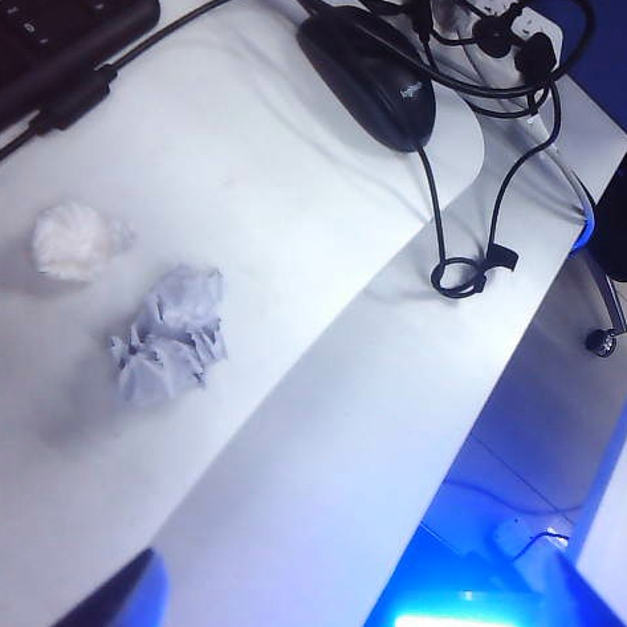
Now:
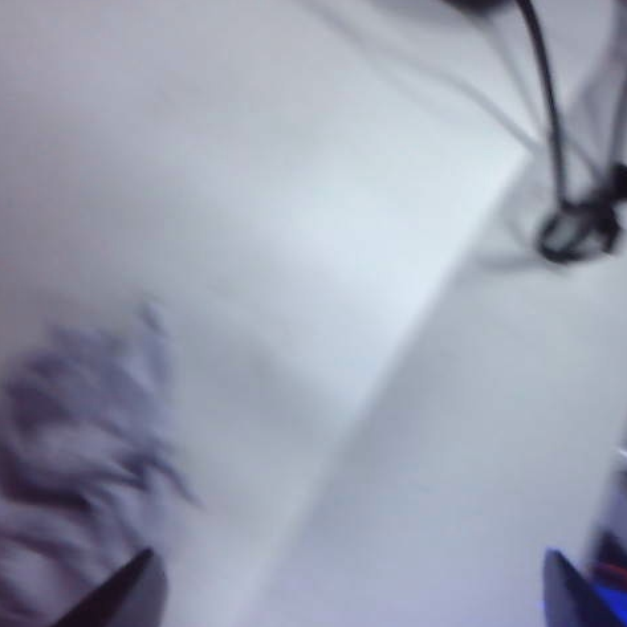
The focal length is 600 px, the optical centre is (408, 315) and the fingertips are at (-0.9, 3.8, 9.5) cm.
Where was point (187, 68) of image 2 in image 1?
[241, 164]
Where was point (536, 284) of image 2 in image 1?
[433, 309]
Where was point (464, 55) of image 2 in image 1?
[392, 173]
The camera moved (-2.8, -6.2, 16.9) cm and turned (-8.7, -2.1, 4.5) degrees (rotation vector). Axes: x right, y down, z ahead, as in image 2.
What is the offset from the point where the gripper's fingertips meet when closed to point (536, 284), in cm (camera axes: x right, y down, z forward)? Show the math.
Match in image 1: (433, 309)
Lens distortion: small
With the camera's turn undone = (433, 309) rotated by (8.7, 2.1, -4.5) degrees = (451, 214)
Disparity in x = 451 − 536 = -85 px
Pixels from centre = 451 − 408 = 43 px
Depth = (focal length × move right − pixels from centre × move ahead) ÷ disparity = (600 × (-2.8) − 43 × 16.9) ÷ (-85) = (-1680 − 726.7) ÷ (-85) = -2406.7 ÷ (-85) = 28.3 cm
Right of the camera = (x − centre x) × depth ÷ focal length = (536 − 408) × 28.3 ÷ 600 = 6.0 cm
Down from the camera = (y − centre y) × depth ÷ focal length = (284 − 315) × 28.3 ÷ 600 = -1.5 cm
Offset = (right, down, depth) − fingertips = (6.0, -1.5, 28.3) − (-0.9, 3.8, 9.5) = (6.9, -5.3, 18.8) cm
Would the fingertips close on that exact spot? no
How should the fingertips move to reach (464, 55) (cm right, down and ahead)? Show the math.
Match in image 1: (392, 173)
Lens distortion: small
With the camera's turn undone = (392, 173) rotated by (8.7, 2.1, -4.5) degrees = (398, 74)
Disparity in x = 398 − 464 = -66 px
Pixels from centre = 398 − 408 = -10 px
Depth = (focal length × move right − pixels from centre × move ahead) ÷ disparity = (600 × (-2.8) − (-10) × 16.9) ÷ (-66) = (-1680 − (-169)) ÷ (-66) = -1511 ÷ (-66) = 22.9 cm
Right of the camera = (x − centre x) × depth ÷ focal length = (464 − 408) × 22.9 ÷ 600 = 2.1 cm
Down from the camera = (y − centre y) × depth ÷ focal length = (55 − 315) × 22.9 ÷ 600 = -9.9 cm
Offset = (right, down, depth) − fingertips = (2.1, -9.9, 22.9) − (-0.9, 3.8, 9.5) = (3.0, -13.7, 13.4) cm
Would the fingertips close on that exact spot? no
